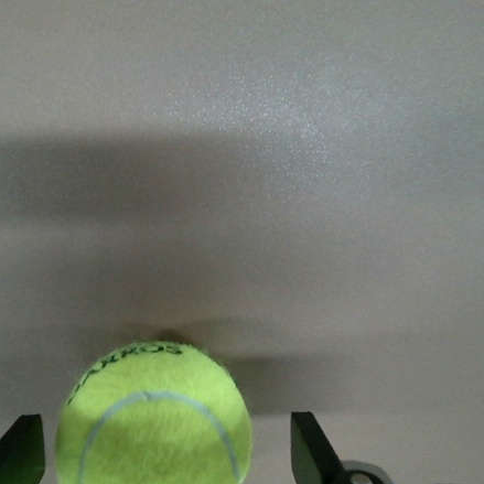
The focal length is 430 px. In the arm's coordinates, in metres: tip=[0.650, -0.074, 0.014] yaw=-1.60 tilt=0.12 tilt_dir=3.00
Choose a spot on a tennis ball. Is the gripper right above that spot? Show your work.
Tennis ball: pixel (154, 434)
Going straight down, the gripper lands at: (167, 421)
Error right in the image ≈ -0.002 m
Error up in the image ≈ 0.018 m, after correcting for the viewing angle (in raw pixels, the point is below the landing spot)
Image right, in the arm's axes = (cos(yaw), sin(yaw)) = (cos(-1.60), sin(-1.60)) = (-0.029, -1.000)
Image up, in the arm's axes = (-sin(yaw), cos(yaw)) = (1.000, -0.029)
Move = error right * image right + error up * image up = -0.002 * (-0.029, -1.000) + 0.018 * (1.000, -0.029) = (0.018, 0.001) m
Goal = tip + move = (0.650, -0.074) + (0.018, 0.001) = (0.668, -0.073) m
Distance to move = sqrt(0.018^2 + 0.001^2) = 0.018 m
Lined up (within 0.02 m)? 0.018 < 0.02, so yes
